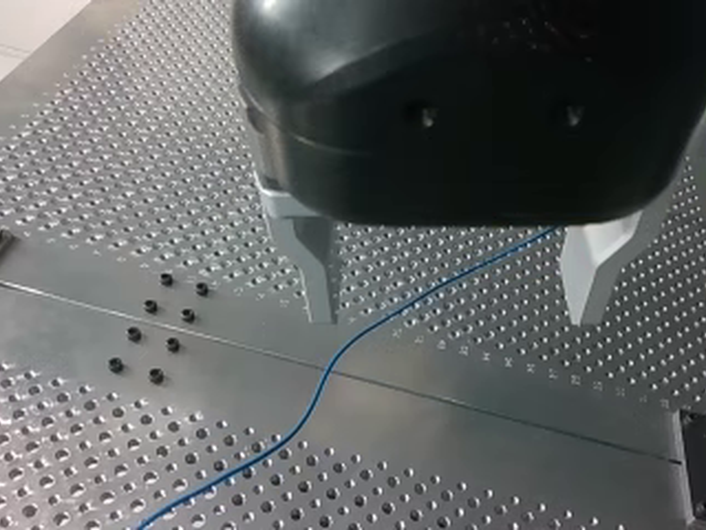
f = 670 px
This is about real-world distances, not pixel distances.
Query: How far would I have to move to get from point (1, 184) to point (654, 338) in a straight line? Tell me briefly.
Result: Close to 606 millimetres.
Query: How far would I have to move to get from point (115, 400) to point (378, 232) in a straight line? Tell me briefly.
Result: Close to 281 millimetres.
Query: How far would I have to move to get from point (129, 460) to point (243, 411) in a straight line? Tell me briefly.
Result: Close to 82 millimetres.
